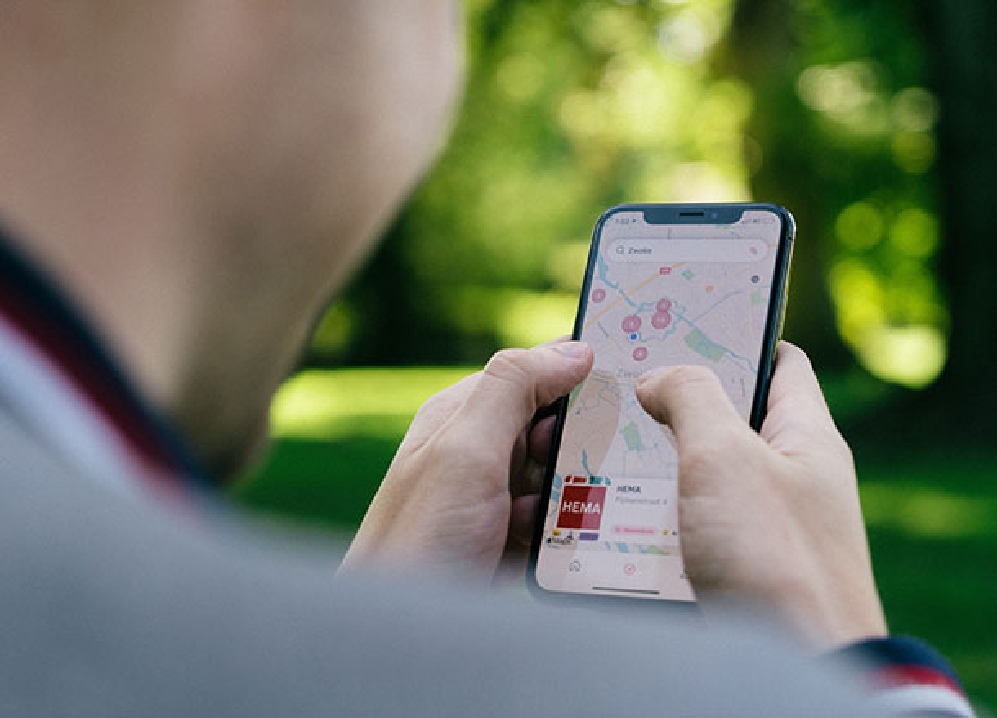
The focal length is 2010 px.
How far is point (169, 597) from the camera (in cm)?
34.3
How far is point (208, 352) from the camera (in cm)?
41.2
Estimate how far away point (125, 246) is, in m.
0.393
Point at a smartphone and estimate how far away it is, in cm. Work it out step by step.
Pixel: (630, 337)
Endpoints: (574, 599), (718, 206)
Size in pixels = sqrt((718 - 574)^2 + (599 - 206)^2) = 419 px
Physical size ≈ 14.0 cm
Distance = focal length * physical size / size in pixels = 2010 * 14.0 / 419 = 67.2 cm
